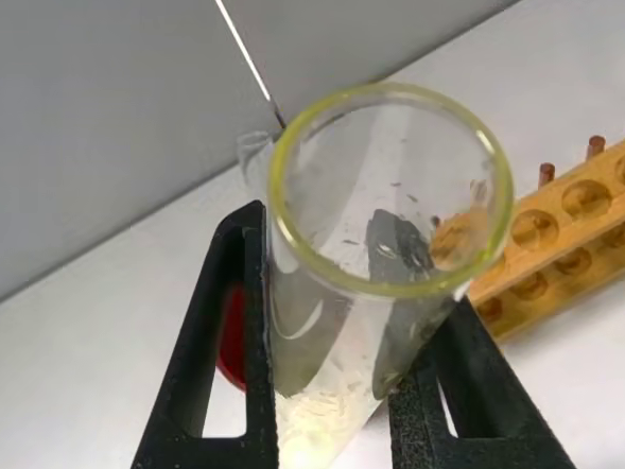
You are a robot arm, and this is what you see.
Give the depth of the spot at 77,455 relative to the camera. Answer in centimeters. 45.5 cm
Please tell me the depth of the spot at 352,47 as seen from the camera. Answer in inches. 19.5 in
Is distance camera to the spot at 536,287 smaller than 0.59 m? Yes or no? yes
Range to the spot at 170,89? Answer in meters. 0.452 m
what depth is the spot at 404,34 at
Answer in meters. 0.511 m
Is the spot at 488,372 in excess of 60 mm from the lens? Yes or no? yes
